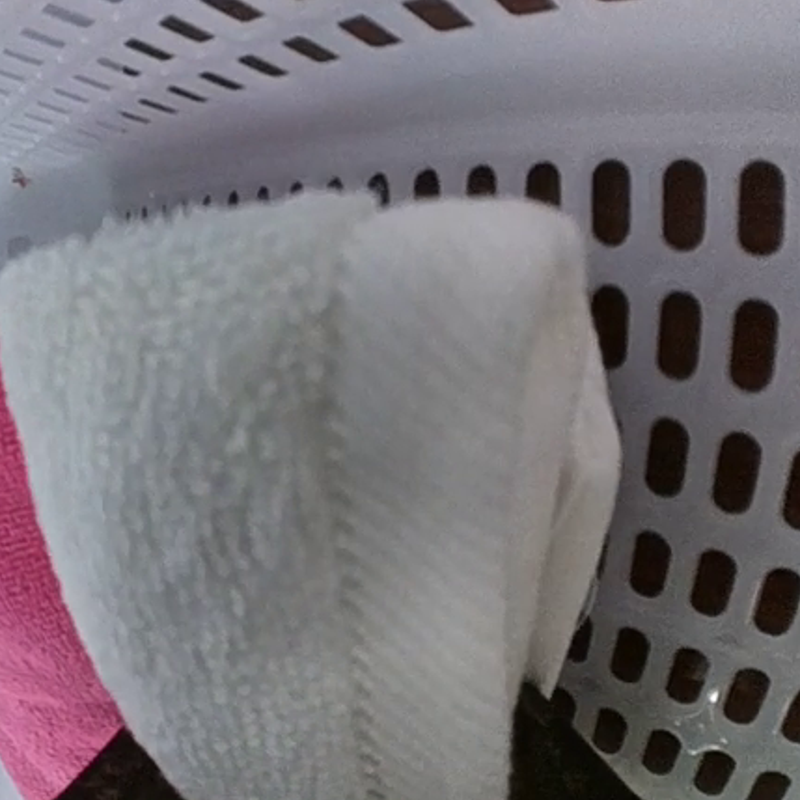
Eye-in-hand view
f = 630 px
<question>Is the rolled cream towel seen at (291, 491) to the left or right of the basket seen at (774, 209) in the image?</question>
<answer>left</answer>
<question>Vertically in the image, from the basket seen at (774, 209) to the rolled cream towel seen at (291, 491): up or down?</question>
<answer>down</answer>
